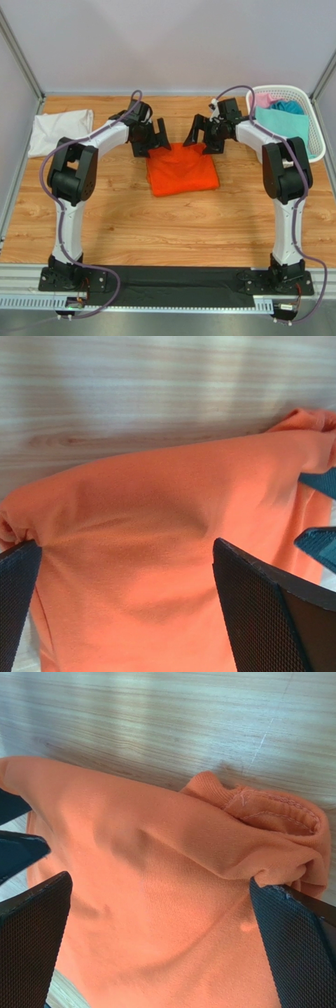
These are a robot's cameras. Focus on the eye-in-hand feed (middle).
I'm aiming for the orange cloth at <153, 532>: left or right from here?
Right, no doubt.

